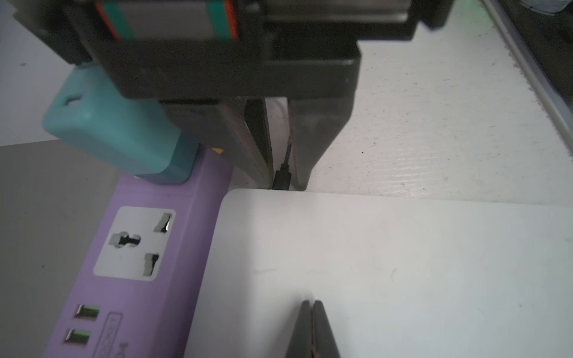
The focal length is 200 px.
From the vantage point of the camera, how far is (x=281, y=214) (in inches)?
4.52

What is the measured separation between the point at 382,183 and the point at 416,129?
4.7 centimetres

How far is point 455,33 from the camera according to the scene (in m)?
0.168

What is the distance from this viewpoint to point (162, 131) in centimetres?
9.0

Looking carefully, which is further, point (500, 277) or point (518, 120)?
point (518, 120)

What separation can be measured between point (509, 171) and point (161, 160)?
0.194m

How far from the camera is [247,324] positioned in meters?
0.098

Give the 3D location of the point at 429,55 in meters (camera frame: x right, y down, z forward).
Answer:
(0.106, -0.100, 0.162)

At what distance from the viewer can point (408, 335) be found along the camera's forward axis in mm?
90

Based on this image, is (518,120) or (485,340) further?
(518,120)

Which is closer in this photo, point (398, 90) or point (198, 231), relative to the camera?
point (198, 231)

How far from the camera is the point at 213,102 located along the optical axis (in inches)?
2.37

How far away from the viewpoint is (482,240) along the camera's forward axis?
102mm

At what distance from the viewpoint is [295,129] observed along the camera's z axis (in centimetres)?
7.0

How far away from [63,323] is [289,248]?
105 millimetres

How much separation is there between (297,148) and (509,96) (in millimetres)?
169

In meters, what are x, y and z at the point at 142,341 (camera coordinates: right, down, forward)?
(-0.066, 0.060, 0.084)
